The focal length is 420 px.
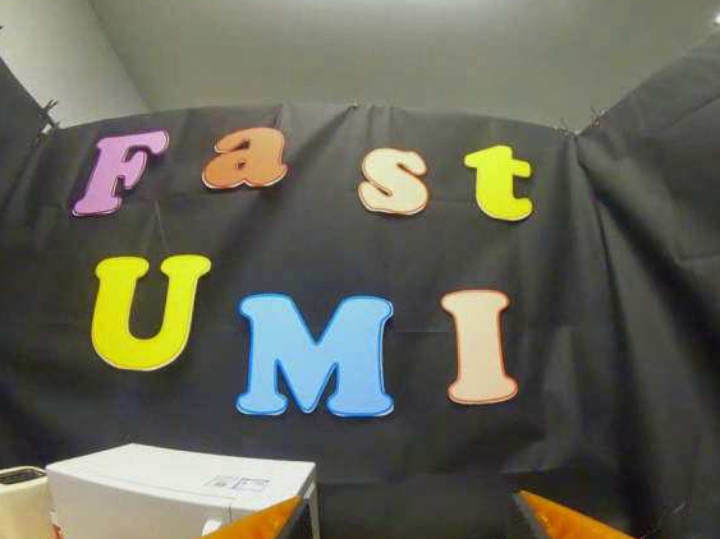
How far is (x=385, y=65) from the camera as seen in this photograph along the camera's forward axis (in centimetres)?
227.5

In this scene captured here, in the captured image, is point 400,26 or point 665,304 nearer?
point 665,304

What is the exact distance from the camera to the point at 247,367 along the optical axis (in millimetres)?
867

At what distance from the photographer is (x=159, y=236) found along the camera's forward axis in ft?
3.223

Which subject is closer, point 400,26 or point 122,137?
point 122,137

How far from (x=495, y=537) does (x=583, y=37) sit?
2.591 m

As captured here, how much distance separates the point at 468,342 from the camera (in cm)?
90.6

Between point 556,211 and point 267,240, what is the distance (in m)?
0.782

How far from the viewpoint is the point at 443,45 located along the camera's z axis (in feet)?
6.736

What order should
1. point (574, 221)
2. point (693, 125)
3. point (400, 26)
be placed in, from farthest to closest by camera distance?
1. point (400, 26)
2. point (574, 221)
3. point (693, 125)

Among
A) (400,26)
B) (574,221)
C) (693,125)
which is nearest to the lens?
(693,125)

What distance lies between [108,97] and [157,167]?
6.116 feet

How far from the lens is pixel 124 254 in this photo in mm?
957

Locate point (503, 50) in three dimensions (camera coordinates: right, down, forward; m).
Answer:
(0.758, -1.486, 1.976)

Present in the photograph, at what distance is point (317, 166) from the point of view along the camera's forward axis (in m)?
1.090

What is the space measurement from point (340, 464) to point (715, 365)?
83.9 cm

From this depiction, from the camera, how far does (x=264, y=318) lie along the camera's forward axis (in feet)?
2.995

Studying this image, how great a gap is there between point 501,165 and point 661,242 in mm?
525

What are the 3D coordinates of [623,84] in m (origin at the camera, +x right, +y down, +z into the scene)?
(1.560, -1.410, 1.956)

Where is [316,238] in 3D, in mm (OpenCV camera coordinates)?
(-107, -88, 1001)

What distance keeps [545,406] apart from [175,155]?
1.256 m

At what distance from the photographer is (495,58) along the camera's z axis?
2044 mm
